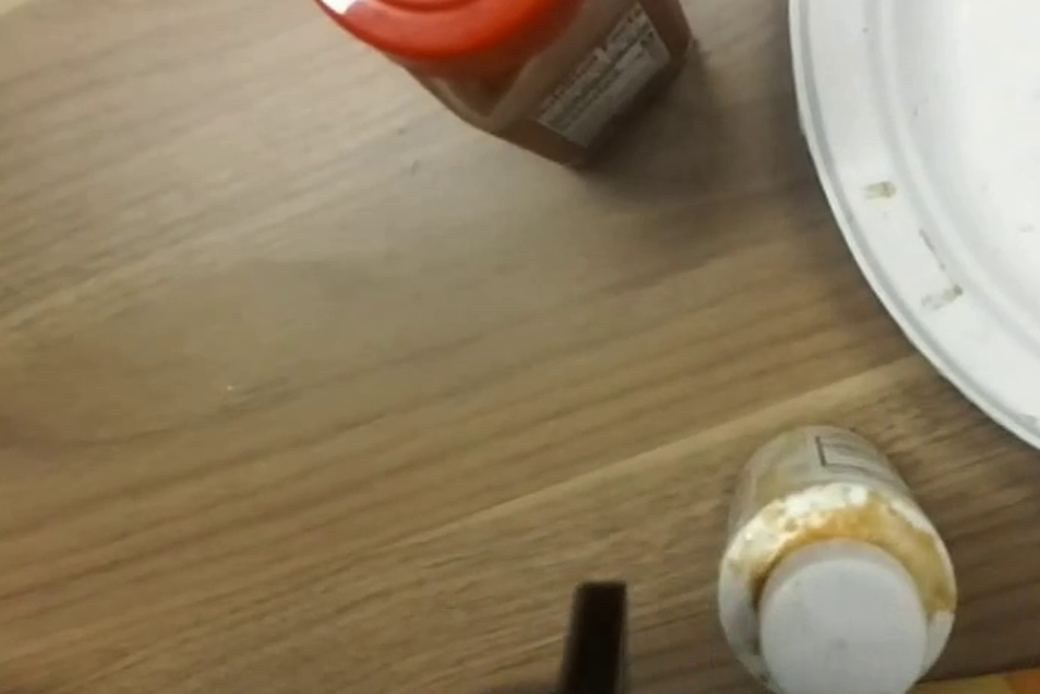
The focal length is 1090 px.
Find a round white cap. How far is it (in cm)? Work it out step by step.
Pixel: (840, 609)
Opposite edges: (760, 628), (927, 628)
Apparent size = 927 - 760 = 167 px
Actual size ≈ 2.5 cm
Distance = focal length * actual size / apparent size = 1090 * 2.5 / 167 = 16.3 cm
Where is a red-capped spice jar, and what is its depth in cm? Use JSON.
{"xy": [534, 27], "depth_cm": 15.1}
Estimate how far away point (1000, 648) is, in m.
0.27
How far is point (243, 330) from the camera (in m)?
0.27
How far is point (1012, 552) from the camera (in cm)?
26.1
